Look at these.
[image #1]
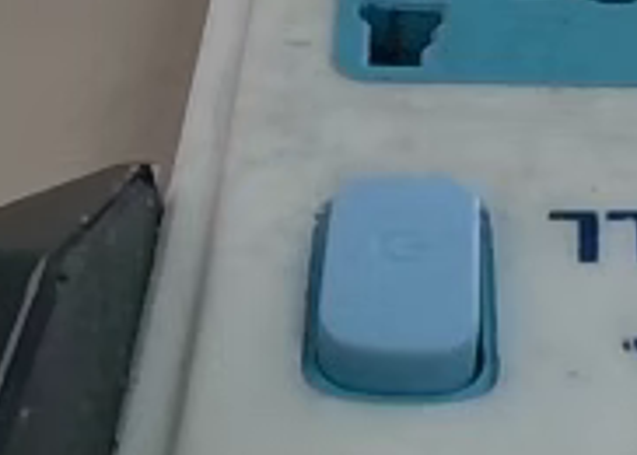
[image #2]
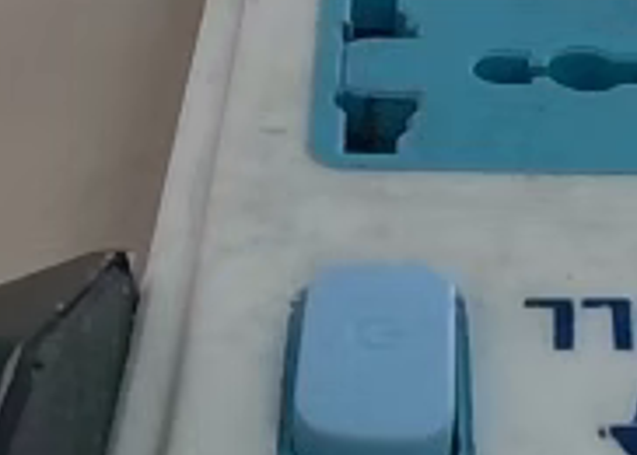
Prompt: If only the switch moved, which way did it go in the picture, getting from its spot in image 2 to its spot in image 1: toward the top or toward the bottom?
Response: toward the top

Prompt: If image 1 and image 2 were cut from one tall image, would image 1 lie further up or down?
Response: down

